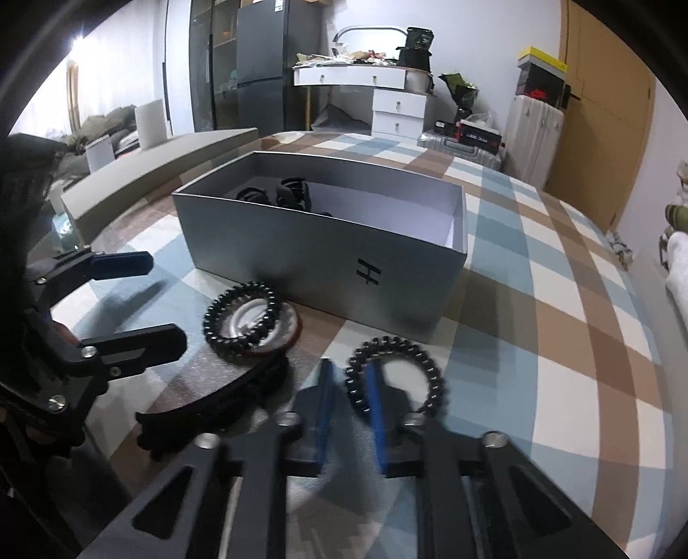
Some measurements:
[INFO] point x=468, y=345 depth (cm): 15
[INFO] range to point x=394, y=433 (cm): 7
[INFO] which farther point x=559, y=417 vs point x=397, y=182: point x=397, y=182
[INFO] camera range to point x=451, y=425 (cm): 11
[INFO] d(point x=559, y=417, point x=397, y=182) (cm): 20
